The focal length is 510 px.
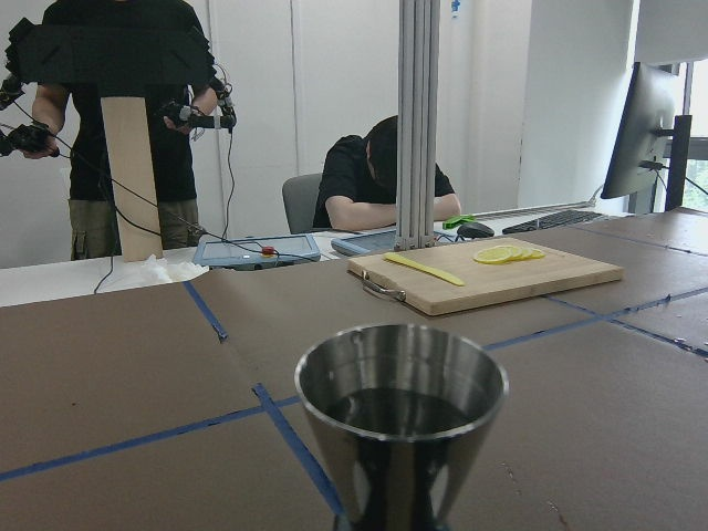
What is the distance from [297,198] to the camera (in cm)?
195.8

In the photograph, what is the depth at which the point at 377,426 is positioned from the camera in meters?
0.20

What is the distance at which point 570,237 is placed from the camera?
3.317 feet

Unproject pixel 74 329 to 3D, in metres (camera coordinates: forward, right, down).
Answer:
(0.596, -0.324, 0.070)

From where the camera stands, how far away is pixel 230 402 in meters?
0.43

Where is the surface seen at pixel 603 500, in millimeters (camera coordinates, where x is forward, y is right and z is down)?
(313, 152, 142)

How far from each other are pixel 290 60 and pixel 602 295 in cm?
234.8

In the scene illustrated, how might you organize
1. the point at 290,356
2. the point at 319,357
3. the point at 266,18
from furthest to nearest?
the point at 266,18, the point at 290,356, the point at 319,357

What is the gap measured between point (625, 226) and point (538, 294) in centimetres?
57.2

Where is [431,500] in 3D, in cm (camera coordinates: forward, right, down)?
(16.8, 2.5, 7.6)

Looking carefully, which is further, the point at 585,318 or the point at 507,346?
the point at 585,318

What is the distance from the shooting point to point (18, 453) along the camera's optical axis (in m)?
0.37

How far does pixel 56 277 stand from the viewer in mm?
1166

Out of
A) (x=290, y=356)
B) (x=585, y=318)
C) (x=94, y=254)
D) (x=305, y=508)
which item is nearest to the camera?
(x=305, y=508)

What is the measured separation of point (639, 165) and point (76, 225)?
158.8cm

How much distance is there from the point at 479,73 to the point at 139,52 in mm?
2053

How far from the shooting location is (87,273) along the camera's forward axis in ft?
3.88

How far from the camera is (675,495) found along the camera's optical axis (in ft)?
1.04

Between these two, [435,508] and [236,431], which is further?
[236,431]

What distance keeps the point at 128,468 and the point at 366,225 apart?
50.69 inches

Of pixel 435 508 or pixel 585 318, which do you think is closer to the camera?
pixel 435 508

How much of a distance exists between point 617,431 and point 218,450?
293mm

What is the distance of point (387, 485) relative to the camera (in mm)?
164
